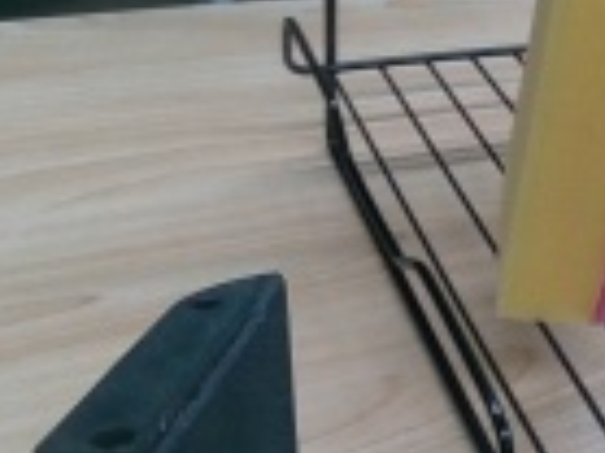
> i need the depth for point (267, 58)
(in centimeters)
Close to 41 cm.
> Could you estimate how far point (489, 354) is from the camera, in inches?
11 in, roughly.
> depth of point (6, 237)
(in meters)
Point (6, 237) sits about 0.32 m away.
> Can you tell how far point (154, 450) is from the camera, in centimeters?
The depth is 7 cm.
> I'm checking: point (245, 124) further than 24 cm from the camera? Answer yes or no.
yes
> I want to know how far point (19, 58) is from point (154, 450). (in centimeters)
That's roughly 36 cm.
